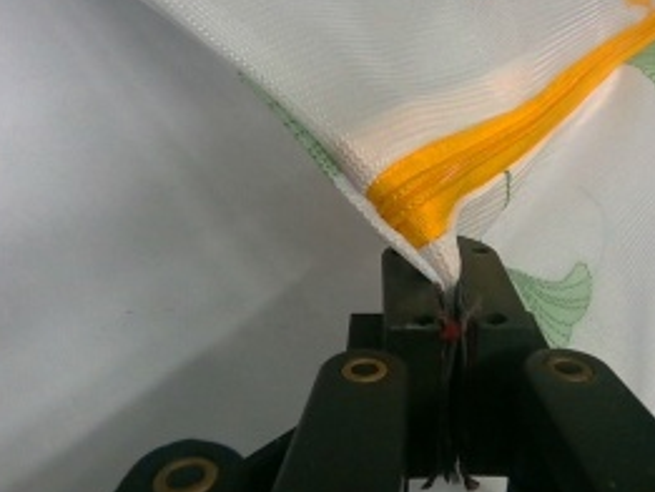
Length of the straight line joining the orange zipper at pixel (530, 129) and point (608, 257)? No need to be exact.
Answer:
0.05 m.
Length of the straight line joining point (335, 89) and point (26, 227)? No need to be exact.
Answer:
0.07 m.
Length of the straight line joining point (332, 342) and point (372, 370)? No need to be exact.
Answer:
0.06 m.
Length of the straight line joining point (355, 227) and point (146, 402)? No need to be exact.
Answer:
0.06 m.
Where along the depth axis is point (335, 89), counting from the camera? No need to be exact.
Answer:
0.13 m.
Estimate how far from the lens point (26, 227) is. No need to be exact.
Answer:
0.12 m.
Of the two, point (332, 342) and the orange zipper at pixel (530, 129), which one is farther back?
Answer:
The orange zipper at pixel (530, 129).
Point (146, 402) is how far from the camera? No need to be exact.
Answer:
0.11 m.
